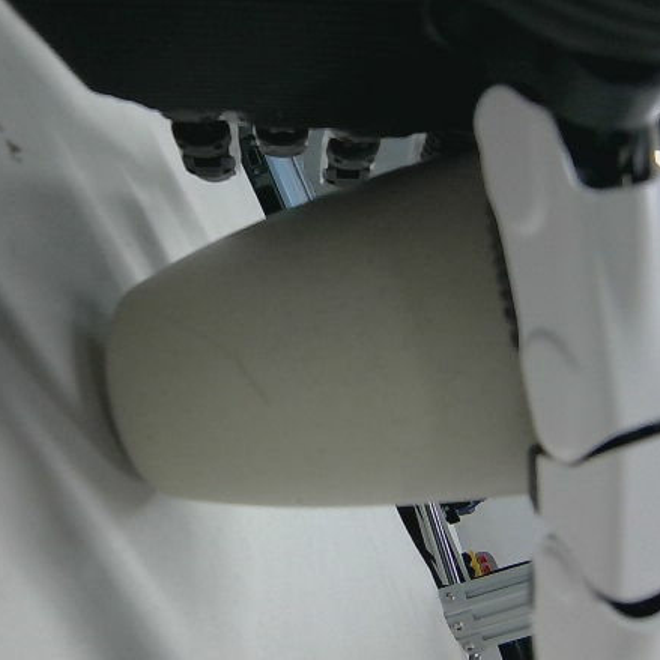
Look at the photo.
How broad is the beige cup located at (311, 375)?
53 mm
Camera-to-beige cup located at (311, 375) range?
113 mm
